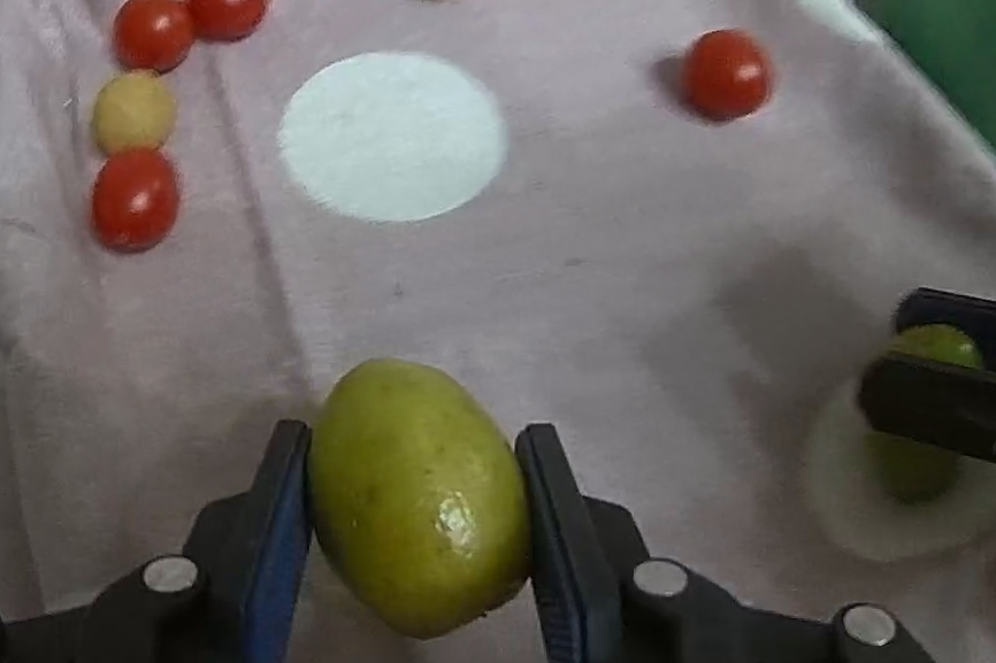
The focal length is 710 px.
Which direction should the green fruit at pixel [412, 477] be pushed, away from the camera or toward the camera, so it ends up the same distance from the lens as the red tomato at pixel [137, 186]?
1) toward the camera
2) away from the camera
2
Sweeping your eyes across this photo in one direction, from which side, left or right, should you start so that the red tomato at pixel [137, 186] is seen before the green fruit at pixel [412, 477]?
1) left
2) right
1
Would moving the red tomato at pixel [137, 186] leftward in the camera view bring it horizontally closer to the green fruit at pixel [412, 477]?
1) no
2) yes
1
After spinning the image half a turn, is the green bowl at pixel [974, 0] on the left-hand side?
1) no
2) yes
2
